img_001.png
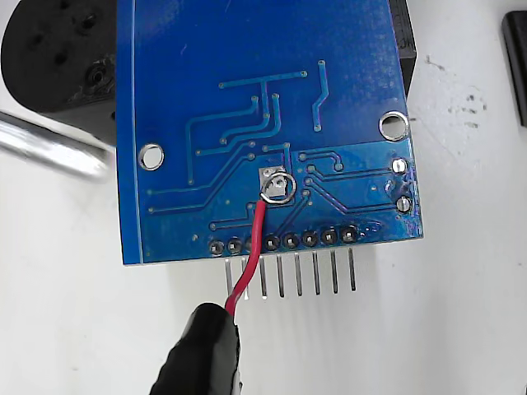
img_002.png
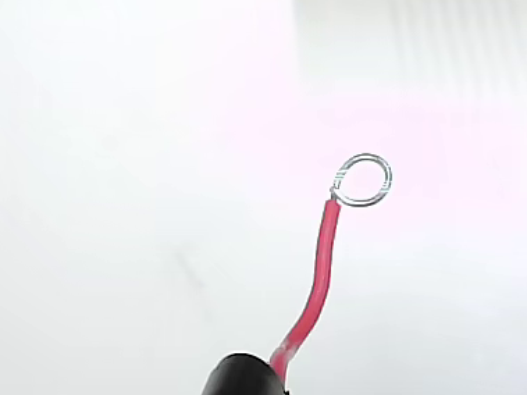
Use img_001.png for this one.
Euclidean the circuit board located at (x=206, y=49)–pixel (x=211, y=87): 0.5 inches
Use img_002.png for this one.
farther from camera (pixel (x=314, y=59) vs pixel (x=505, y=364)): Pixel (x=314, y=59)
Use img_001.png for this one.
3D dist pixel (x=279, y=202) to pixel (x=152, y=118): 1.8 inches
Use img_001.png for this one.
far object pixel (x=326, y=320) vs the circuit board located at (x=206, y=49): Pixel (x=326, y=320)
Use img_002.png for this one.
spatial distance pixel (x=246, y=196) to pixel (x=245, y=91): 1.4 inches
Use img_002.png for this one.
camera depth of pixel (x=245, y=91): 11.5 inches
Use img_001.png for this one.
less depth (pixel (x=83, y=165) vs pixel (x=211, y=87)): Pixel (x=211, y=87)
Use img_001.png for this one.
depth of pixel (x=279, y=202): 6.2 inches
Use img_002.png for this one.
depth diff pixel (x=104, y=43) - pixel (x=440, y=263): 1.7 inches
